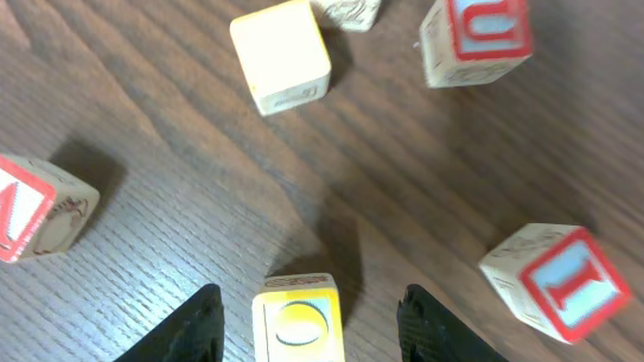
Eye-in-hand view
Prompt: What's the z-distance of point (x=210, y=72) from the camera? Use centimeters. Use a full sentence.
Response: The depth of point (x=210, y=72) is 16.5 centimeters.

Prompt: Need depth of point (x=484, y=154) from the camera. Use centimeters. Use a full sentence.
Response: Point (x=484, y=154) is at a depth of 16.9 centimeters.

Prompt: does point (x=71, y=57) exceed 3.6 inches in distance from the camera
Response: Yes.

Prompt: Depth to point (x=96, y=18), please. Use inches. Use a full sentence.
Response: Point (x=96, y=18) appears at a camera distance of 6.5 inches.

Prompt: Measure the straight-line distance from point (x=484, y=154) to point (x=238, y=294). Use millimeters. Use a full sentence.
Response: The vector from point (x=484, y=154) to point (x=238, y=294) has a length of 120 millimeters.

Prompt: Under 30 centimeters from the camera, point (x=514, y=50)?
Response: Yes.

